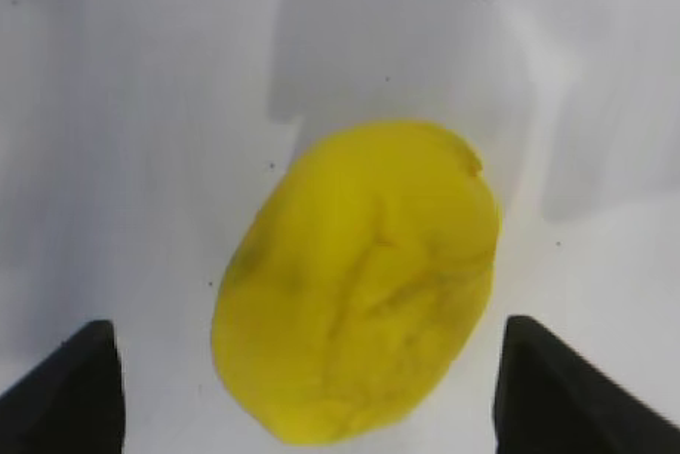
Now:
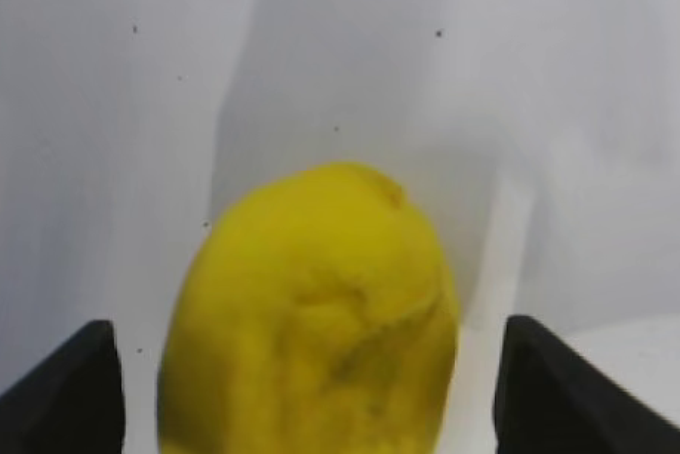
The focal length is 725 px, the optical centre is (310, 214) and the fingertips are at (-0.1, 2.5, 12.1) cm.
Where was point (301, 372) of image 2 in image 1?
[358, 295]
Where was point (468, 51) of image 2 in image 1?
[511, 8]
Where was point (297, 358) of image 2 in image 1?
[356, 285]
